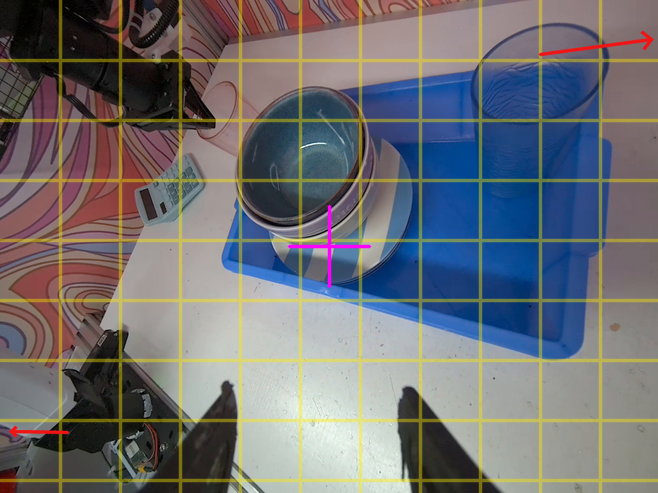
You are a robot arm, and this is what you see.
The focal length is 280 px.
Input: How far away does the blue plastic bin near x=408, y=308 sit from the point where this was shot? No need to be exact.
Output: It's about 25cm away.
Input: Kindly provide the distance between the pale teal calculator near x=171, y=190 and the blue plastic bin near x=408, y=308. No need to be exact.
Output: The distance is about 55cm.
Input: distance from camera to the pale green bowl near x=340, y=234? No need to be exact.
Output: The depth is 30cm.
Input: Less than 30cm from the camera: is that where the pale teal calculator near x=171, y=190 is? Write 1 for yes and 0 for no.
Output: 0
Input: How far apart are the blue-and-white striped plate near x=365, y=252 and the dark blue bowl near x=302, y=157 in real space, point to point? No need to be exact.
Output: Looks like 14cm.
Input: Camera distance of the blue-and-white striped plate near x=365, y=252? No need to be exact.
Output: Its depth is about 34cm.
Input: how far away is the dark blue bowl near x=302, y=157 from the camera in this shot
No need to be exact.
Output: I'd say 34cm.
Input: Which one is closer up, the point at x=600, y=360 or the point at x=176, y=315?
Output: The closer one is the point at x=600, y=360.
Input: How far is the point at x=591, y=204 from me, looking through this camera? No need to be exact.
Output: It's about 22cm away.
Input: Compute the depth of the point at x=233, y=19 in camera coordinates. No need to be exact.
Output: It's roughly 67cm from the lens.
